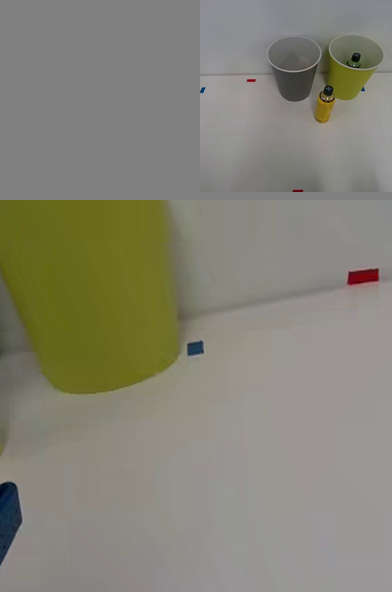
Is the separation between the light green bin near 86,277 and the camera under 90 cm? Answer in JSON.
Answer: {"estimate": true}
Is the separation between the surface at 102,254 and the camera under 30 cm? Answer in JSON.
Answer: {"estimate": false}
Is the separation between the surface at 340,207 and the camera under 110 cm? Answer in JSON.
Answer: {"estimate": true}
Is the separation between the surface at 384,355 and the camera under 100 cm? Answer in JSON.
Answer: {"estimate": true}
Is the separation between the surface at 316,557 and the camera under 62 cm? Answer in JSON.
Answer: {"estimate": true}
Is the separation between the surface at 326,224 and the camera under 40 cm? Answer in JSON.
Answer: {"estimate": false}
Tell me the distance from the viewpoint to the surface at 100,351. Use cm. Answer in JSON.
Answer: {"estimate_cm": 56.0}
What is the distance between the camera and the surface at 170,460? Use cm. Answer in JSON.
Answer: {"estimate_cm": 45.1}
